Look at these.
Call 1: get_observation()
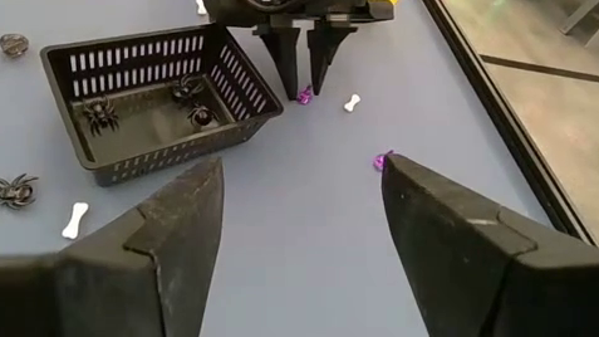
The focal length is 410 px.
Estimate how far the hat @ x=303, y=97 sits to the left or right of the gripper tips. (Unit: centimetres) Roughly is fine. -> 3 right
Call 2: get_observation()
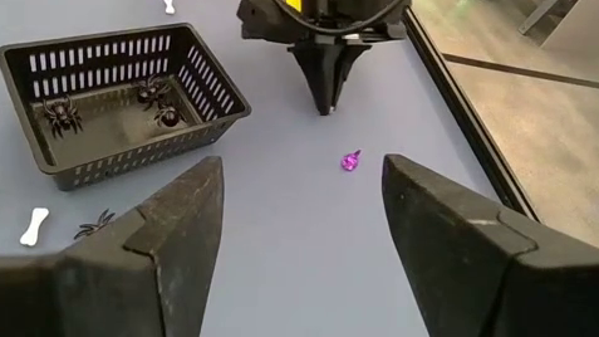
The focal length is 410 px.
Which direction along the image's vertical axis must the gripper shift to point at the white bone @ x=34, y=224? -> down
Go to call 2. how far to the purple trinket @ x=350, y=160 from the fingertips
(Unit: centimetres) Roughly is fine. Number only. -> 30
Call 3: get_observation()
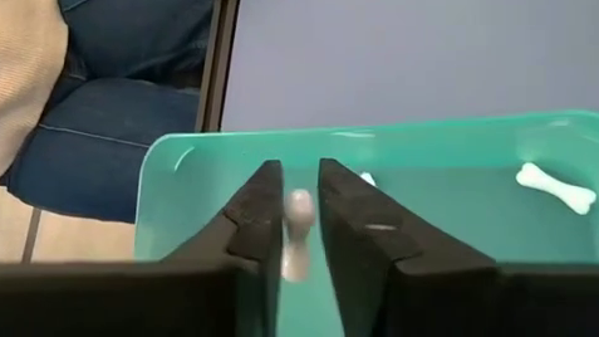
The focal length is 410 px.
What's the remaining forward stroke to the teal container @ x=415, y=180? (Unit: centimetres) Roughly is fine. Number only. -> 7
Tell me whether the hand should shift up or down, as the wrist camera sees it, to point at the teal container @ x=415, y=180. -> down
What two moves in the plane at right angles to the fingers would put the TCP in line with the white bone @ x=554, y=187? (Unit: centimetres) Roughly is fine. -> 10 right, 3 down
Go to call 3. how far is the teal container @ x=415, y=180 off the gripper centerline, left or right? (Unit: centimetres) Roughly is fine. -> 6 right
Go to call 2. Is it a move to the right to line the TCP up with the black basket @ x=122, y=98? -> No.
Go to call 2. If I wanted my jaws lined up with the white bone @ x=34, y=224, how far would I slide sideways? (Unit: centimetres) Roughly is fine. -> 16 left
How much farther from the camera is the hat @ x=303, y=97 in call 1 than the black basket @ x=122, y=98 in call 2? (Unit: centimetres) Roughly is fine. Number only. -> 6
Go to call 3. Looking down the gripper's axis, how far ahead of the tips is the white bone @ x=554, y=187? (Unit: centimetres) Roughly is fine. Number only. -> 4
